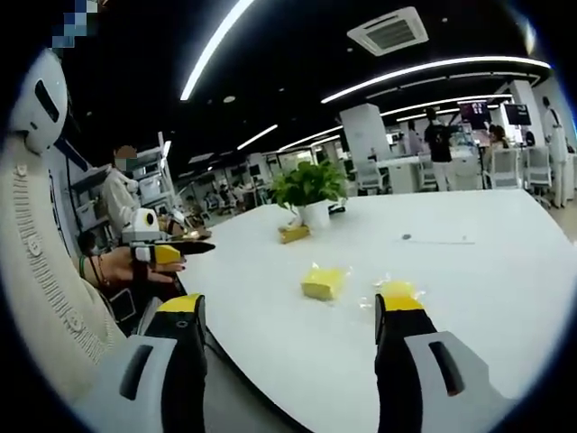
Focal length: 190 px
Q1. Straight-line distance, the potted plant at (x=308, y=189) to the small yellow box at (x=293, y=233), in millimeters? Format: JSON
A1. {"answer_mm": 203}

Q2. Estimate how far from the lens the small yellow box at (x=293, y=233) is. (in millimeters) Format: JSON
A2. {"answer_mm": 840}

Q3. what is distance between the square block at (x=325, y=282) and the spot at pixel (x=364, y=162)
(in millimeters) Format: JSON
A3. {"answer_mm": 3527}

